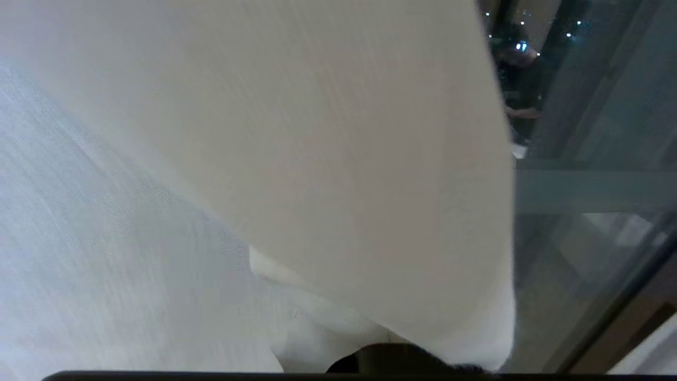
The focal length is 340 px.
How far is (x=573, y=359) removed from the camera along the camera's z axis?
0.839m

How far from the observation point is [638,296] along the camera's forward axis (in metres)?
0.677

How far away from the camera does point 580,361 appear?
83.9 centimetres
